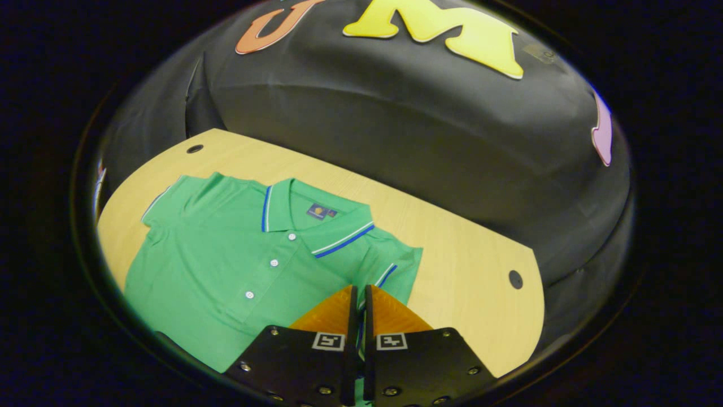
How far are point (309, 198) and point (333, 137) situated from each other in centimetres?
17.1

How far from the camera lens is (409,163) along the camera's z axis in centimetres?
34.0

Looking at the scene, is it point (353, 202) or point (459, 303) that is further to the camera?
point (353, 202)

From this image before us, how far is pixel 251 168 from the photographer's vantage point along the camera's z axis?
31.5cm

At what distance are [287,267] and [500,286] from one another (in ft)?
1.122

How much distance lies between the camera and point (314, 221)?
0.252 m

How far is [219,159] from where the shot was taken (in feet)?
1.030

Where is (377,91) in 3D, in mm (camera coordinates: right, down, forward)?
(28, -241, 265)

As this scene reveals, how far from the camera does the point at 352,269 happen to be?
208mm

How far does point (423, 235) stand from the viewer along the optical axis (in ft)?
0.944

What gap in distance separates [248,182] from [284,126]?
198mm

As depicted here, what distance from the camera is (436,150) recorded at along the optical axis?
302mm

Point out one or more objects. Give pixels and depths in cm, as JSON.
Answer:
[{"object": "green polo shirt", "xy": [238, 266], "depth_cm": 16.3}]

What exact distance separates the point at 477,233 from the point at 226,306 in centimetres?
44.4

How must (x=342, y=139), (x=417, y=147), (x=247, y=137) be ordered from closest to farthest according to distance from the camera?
(x=417, y=147) → (x=342, y=139) → (x=247, y=137)

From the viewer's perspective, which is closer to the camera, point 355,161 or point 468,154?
point 468,154

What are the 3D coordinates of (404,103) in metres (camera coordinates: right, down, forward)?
(0.075, -0.212, 0.264)

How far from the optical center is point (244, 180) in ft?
0.900
